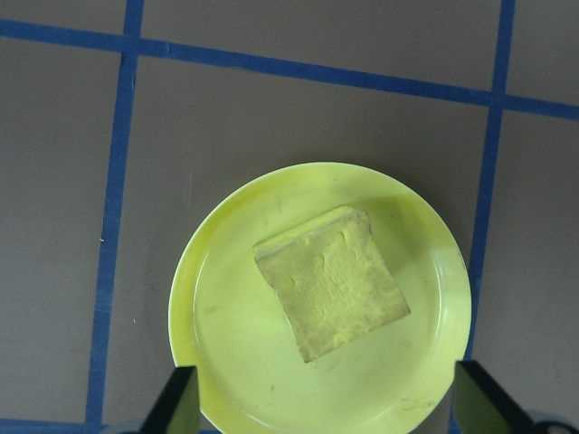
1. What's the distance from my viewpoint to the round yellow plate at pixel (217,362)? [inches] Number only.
10.2
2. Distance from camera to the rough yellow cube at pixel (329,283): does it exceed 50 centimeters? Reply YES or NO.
NO
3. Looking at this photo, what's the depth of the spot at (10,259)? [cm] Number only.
24.8
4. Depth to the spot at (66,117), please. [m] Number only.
0.247
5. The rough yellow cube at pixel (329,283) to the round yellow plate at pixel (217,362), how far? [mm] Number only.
101
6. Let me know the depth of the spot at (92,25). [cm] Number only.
24.6
